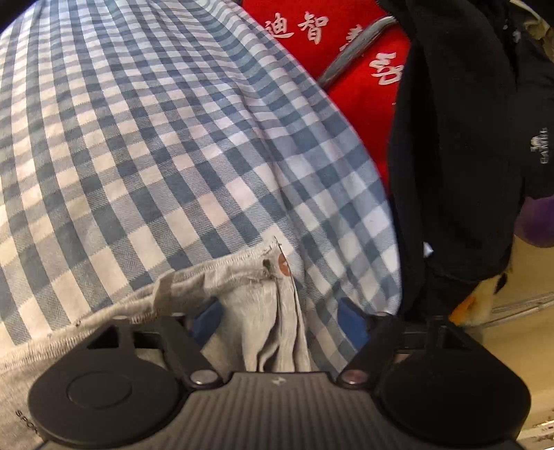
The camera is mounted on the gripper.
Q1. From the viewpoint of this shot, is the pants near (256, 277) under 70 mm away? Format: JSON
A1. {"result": false}

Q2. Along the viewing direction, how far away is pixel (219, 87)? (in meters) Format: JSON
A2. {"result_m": 0.22}

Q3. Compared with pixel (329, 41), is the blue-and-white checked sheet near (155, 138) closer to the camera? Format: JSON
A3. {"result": true}

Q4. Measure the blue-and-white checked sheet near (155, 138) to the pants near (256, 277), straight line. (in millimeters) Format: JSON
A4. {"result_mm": 125}

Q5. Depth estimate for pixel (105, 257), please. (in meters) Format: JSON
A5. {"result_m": 0.12}

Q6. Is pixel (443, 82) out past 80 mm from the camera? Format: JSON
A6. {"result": true}

